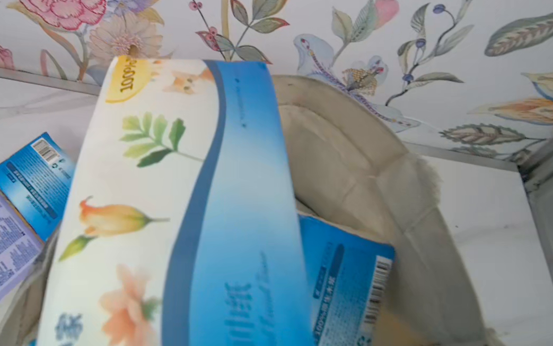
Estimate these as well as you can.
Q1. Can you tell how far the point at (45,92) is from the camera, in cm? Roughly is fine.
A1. 55

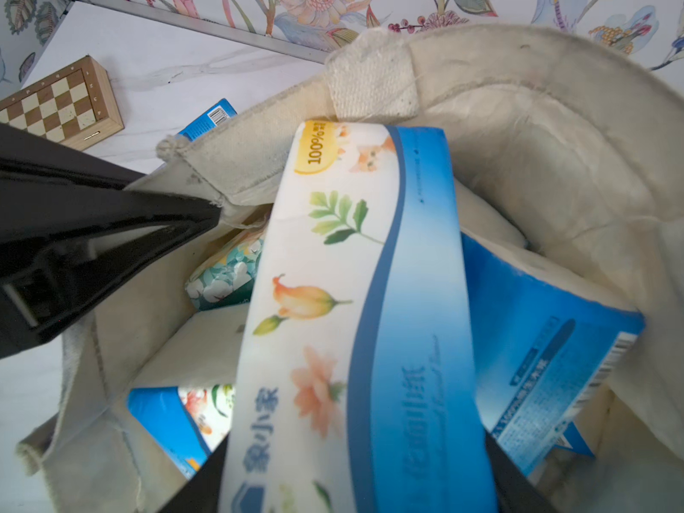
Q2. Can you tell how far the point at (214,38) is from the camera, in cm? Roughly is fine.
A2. 48

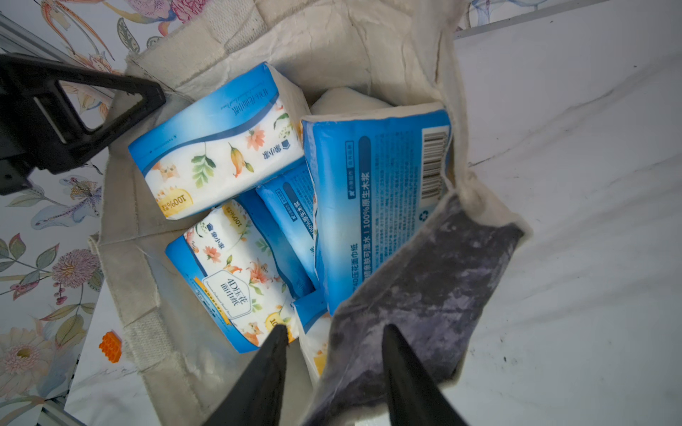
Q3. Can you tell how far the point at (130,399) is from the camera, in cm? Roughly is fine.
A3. 46

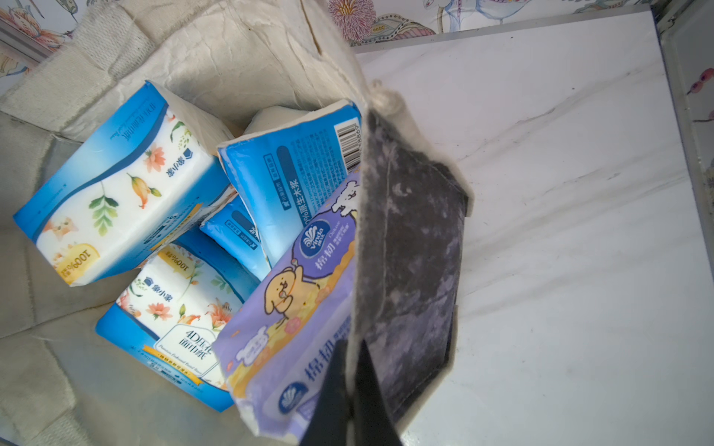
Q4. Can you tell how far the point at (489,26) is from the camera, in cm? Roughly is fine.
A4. 42

